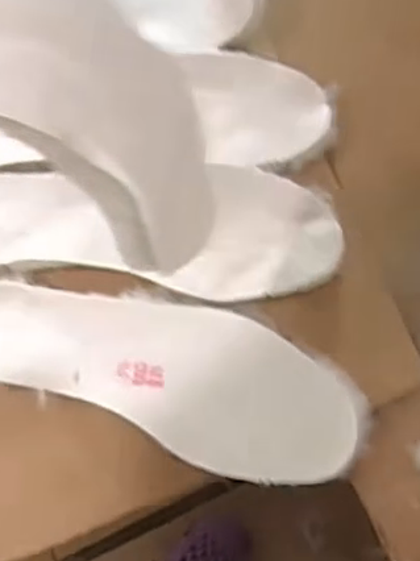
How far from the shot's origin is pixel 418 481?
0.516 meters

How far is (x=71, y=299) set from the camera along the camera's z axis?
0.541 metres

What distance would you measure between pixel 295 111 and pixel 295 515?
0.806 m

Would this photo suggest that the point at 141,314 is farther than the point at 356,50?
No

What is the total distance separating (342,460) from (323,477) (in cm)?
1.6

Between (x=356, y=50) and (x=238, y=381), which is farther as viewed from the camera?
(x=356, y=50)

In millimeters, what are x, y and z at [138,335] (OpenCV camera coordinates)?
(-46, 35, 533)

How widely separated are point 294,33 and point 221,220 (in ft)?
0.590

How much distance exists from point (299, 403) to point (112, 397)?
4.68 inches

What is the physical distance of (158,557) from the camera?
119.7 cm

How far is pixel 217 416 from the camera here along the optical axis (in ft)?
1.692

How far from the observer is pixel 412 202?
1.854 feet

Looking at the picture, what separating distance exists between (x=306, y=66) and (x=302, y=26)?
36 mm

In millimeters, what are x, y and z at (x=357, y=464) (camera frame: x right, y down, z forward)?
(97, 120, 531)

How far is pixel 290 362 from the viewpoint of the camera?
1.709ft

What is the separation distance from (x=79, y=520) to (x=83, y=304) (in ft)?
0.477

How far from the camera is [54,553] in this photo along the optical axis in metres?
1.226

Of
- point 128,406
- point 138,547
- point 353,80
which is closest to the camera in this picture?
point 128,406

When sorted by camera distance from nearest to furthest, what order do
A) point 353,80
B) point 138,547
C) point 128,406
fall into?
point 128,406 < point 353,80 < point 138,547

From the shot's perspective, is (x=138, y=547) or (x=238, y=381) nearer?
(x=238, y=381)

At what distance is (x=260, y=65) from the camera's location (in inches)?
22.25

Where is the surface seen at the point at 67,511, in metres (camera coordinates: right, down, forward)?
(-0.094, 0.154, 0.558)

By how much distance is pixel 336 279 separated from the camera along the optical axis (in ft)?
1.780
